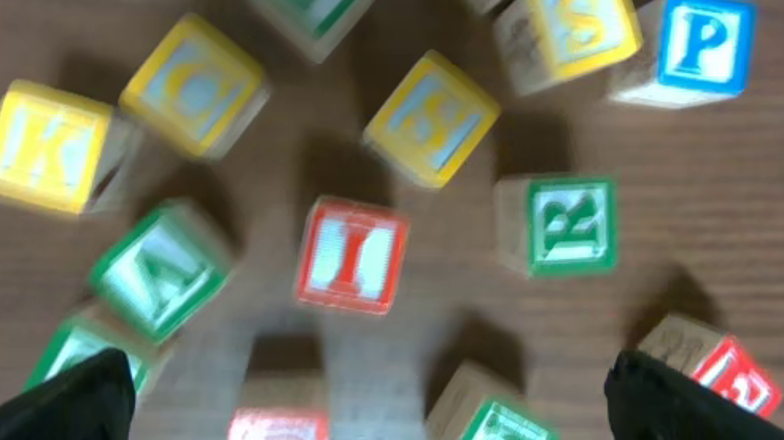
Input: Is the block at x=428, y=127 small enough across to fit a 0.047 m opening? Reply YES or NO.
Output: YES
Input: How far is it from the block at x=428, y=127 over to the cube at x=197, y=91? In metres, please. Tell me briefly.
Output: Straight line: 0.070 m.
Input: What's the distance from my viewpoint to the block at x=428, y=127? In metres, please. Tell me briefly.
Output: Close to 0.159 m.
